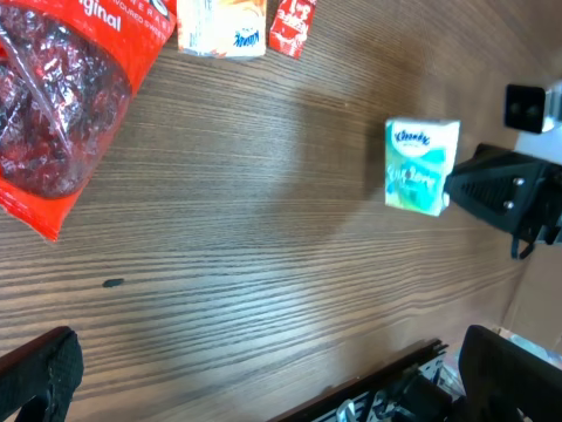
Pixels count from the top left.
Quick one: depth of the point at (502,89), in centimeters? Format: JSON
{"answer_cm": 51.4}
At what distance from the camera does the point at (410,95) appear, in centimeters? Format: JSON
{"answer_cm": 38.5}
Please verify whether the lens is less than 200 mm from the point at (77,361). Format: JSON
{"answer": true}
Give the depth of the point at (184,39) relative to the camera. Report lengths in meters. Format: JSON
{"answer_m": 0.193}
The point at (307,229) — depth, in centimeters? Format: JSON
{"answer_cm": 35.2}
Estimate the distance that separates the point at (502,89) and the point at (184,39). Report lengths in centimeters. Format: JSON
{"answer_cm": 47.9}
